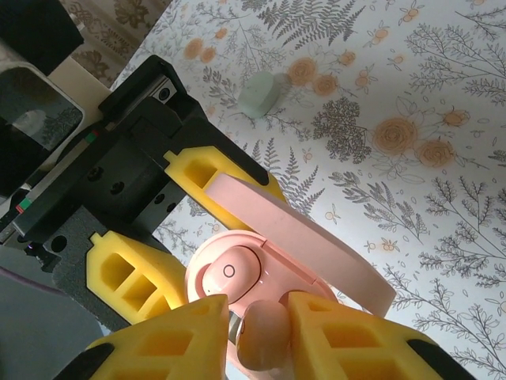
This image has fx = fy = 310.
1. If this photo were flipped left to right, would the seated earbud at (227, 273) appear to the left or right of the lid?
right
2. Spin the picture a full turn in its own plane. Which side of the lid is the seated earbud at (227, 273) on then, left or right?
left
